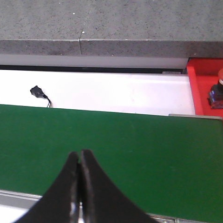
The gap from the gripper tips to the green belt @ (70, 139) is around 235 millimetres.
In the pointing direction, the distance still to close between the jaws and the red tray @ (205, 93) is 342 millimetres.
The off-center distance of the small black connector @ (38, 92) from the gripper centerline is 94 millimetres left.
